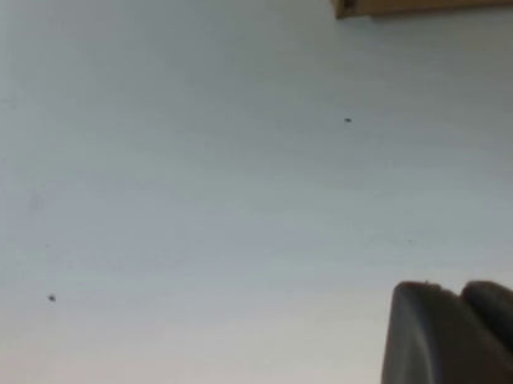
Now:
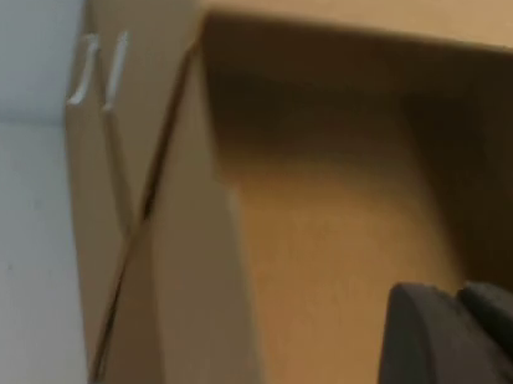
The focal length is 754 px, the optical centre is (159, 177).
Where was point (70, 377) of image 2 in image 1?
[310, 11]
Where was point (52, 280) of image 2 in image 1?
out of view
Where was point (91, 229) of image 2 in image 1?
out of view
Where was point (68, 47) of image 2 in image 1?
out of view
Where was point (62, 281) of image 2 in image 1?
out of view
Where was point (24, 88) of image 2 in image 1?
out of view
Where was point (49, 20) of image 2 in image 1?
out of view
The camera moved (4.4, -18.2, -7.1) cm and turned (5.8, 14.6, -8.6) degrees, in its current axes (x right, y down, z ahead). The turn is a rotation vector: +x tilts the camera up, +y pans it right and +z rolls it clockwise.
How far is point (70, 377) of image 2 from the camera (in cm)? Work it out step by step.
In image 1: (310, 11)
Lens distortion: small
Without the rotation = (310, 11) rotated by (-5.8, -14.6, 8.6) degrees = (132, 102)
Parallax in y = 102 − 377 = -275 px
Pixels from centre = 102 − 177 = -75 px
Depth = (focal length × move down − pixels from centre × move ahead) ÷ parallax = (754 × (-18.2) − (-75) × (-7.1)) ÷ (-275) = (-13722.8 − 532.5) ÷ (-275) = -14255.3 ÷ (-275) = 51.8 cm
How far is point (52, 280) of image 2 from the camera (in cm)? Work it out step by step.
In image 1: out of view, so can't triangulate
Depth ≈ 59.5 cm
